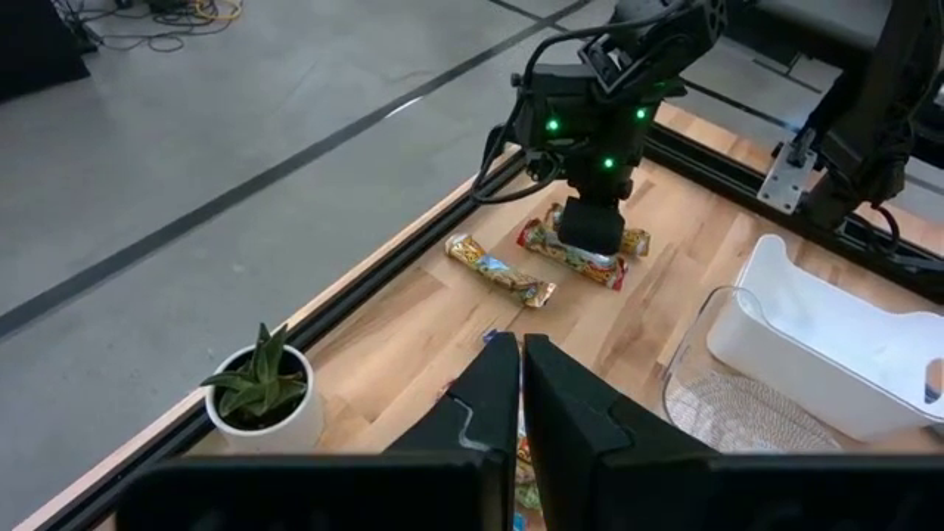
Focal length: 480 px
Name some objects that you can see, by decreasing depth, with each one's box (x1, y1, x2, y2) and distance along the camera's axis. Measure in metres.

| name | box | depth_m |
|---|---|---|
| white plastic bin | [708, 235, 944, 441] | 0.510 |
| candy bar | [445, 235, 556, 308] | 0.507 |
| wire mesh basket | [662, 286, 841, 453] | 0.460 |
| potted green plant | [201, 323, 323, 453] | 0.343 |

